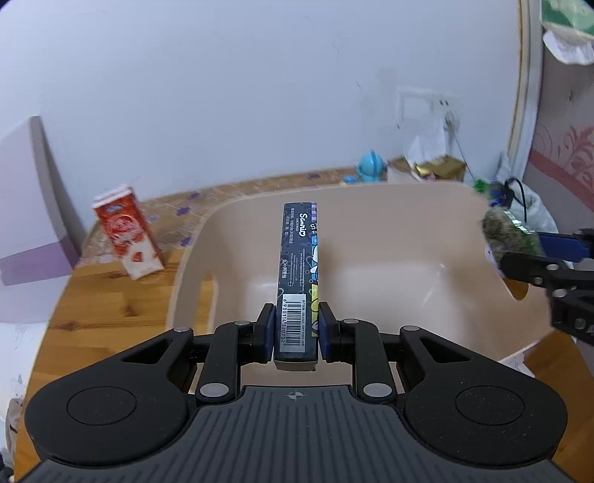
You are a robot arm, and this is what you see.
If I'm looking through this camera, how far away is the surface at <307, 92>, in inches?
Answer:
~18.7 in
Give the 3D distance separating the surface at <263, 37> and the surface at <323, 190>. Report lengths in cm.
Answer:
~35.2 cm
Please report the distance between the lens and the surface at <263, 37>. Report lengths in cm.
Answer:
~39.5 cm
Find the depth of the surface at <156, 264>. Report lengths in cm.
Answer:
~36.8 cm
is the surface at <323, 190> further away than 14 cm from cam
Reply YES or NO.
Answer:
YES
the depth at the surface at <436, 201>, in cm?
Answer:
~28.2 cm
